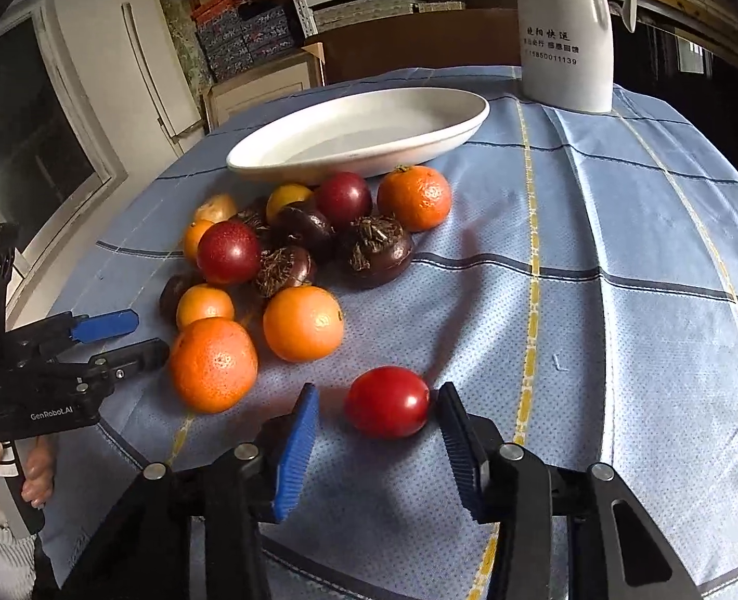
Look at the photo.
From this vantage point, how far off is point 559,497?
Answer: 59 millimeters
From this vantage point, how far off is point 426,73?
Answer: 512 millimeters
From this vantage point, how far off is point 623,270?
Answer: 139 millimeters
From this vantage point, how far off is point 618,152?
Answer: 220 millimeters
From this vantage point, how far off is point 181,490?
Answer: 62 millimeters
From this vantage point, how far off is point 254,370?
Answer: 138 millimeters
